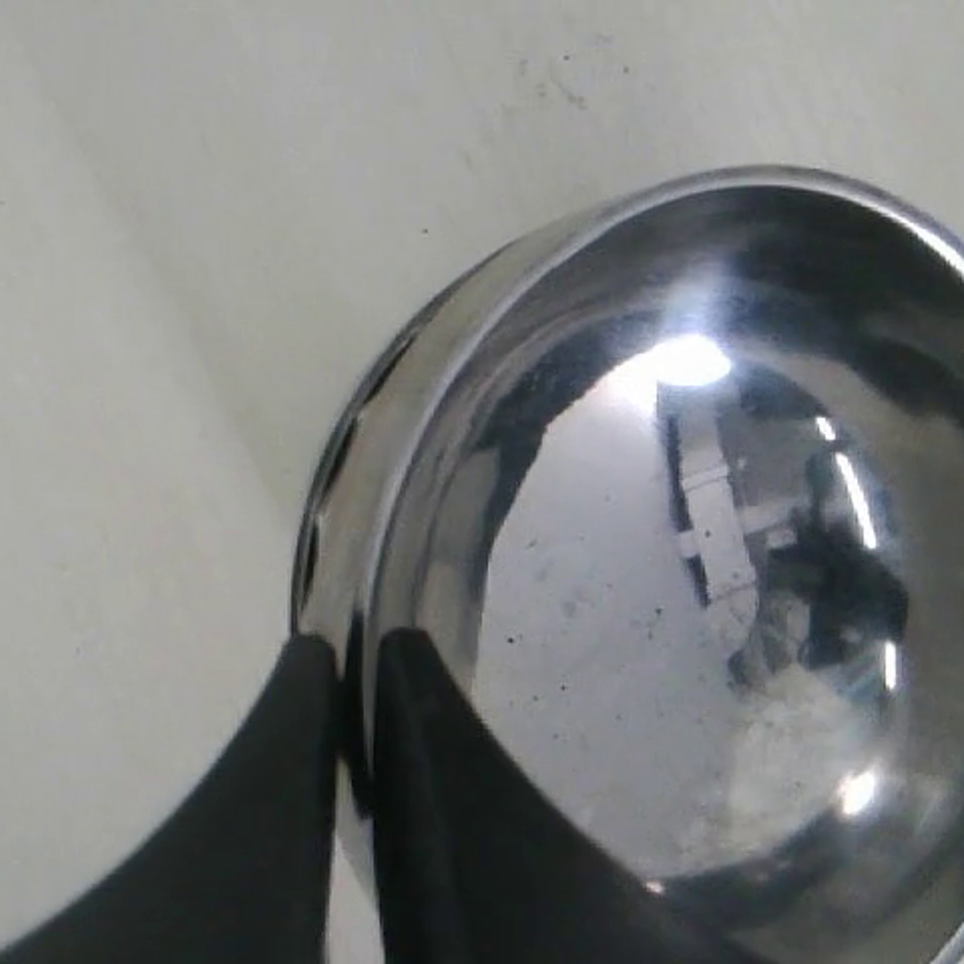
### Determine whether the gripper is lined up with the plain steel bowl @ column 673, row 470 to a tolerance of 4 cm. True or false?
false

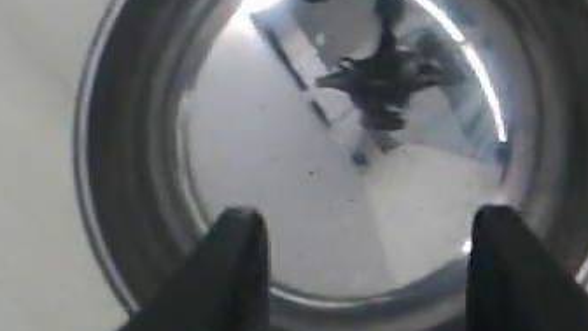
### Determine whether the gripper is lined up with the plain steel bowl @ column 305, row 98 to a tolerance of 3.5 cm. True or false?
false

